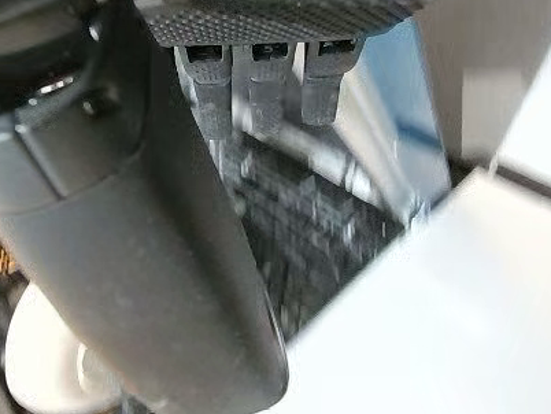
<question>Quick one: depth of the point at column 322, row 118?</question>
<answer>16.4 cm</answer>
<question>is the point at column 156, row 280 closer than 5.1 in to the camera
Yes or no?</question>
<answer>yes</answer>
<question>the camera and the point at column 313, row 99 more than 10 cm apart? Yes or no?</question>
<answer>yes</answer>
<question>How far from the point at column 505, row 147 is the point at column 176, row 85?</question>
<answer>88.1 cm</answer>
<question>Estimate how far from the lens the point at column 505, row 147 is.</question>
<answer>82.1 cm</answer>
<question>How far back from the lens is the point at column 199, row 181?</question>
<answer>6.4 cm</answer>
